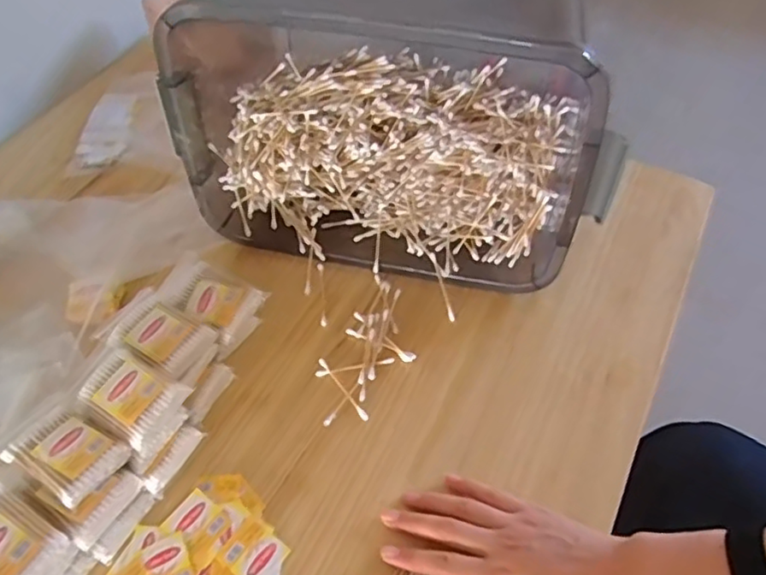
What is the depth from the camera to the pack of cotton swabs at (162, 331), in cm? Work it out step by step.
Opposite edges: (125, 315), (197, 359)
Real size across the view ≈ 7.2 cm
Size in pixels = √((197 - 125)² + (359 - 315)²) = 84 px
Focal length ≈ 630 px
Depth = focal length × real size / size in pixels = 630 × 7.2 / 84 = 54.0 cm
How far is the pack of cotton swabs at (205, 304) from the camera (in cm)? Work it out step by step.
Opposite edges: (175, 265), (251, 317)
Real size across the view ≈ 8.4 cm
Size in pixels = √((251 - 175)² + (317 - 265)²) = 92 px
Depth = focal length × real size / size in pixels = 630 × 8.4 / 92 = 57.5 cm
